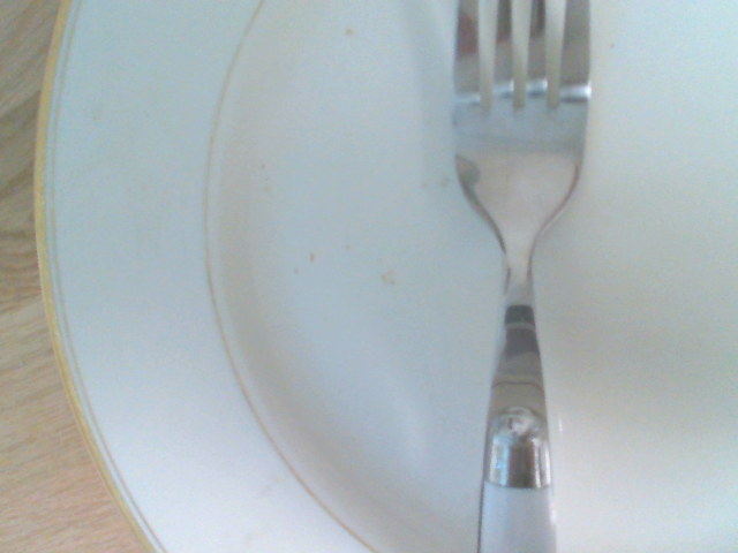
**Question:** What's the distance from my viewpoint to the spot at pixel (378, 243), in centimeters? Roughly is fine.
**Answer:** Approx. 16 centimeters

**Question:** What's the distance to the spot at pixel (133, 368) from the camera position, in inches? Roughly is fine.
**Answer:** Approx. 7 inches

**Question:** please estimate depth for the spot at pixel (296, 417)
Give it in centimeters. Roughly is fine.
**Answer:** Approx. 17 centimeters

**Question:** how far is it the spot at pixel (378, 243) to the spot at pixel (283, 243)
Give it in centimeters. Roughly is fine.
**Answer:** Approx. 2 centimeters

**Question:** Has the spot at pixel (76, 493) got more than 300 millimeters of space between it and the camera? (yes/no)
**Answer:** No

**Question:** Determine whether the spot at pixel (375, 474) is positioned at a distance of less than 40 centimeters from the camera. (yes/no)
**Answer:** Yes

